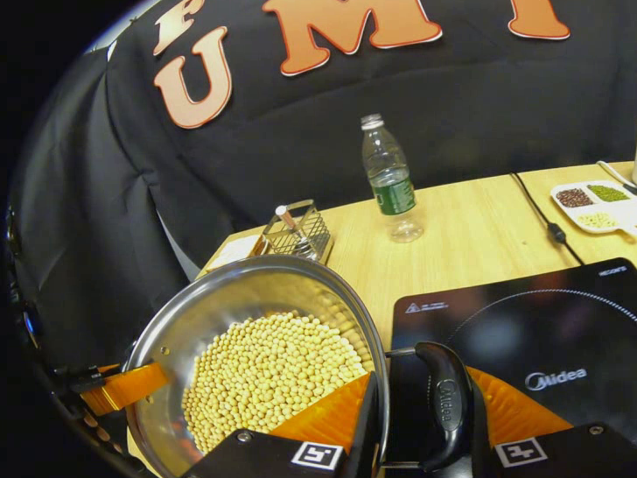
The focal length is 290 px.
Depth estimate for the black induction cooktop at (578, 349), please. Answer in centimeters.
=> Approx. 12.2 centimeters
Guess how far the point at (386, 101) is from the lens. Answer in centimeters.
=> Approx. 51.9 centimeters
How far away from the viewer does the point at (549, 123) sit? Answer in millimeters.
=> Approx. 410 millimeters
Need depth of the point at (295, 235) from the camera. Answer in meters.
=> Approx. 0.448 meters
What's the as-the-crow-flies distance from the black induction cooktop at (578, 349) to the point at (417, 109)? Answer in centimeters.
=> Approx. 56.1 centimeters
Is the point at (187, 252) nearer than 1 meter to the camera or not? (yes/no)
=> Yes
